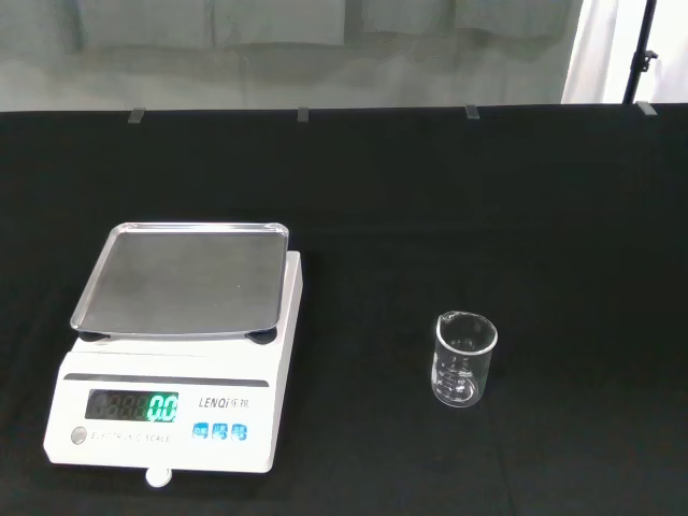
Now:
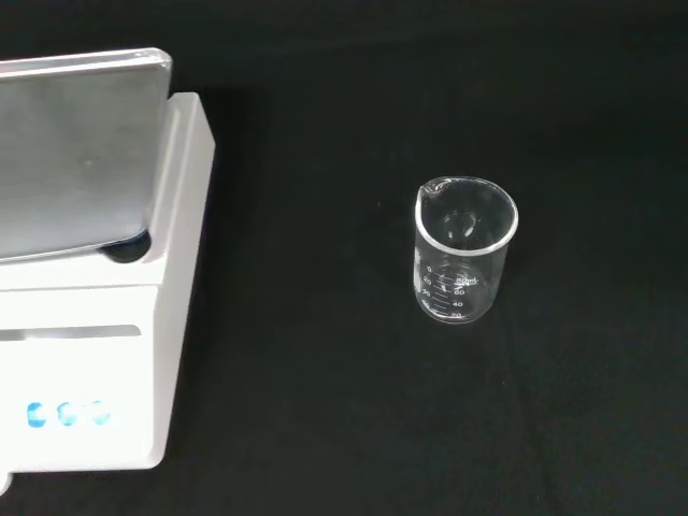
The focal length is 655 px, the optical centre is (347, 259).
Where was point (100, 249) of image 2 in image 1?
[247, 335]
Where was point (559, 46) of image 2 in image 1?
[531, 243]
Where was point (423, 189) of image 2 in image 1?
[441, 317]
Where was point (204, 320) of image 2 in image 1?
[296, 391]
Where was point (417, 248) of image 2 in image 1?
[436, 353]
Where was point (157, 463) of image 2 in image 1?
[268, 470]
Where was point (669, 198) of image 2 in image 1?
[597, 343]
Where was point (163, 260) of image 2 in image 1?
[281, 345]
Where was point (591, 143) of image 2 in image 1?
[549, 305]
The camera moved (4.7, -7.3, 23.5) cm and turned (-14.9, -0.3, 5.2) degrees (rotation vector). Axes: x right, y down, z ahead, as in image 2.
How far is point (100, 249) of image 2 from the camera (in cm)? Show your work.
In image 1: (247, 335)
Lens distortion: small
With the camera's turn undone = (247, 335) rotated by (14.9, 0.3, -5.2) degrees = (250, 173)
Disparity in x = 250 - 100 = 150 px
Pixels from centre = 250 - 347 = -97 px
Depth = (focal length * move right - pixels from centre * move ahead) / disparity = (655 * 4.7 - (-97) * 23.5) / 150 = (3078.5 - (-2279.5)) / 150 = 5358 / 150 = 35.7 cm
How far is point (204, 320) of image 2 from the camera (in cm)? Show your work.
In image 1: (296, 391)
Lens distortion: small
With the camera's turn undone = (296, 391) rotated by (14.9, 0.3, -5.2) degrees = (305, 223)
Disparity in x = 305 - 204 = 101 px
Pixels from centre = 305 - 347 = -42 px
Depth = (focal length * move right - pixels from centre * move ahead) / disparity = (655 * 4.7 - (-42) * 23.5) / 101 = (3078.5 - (-987)) / 101 = 4065.5 / 101 = 40.3 cm
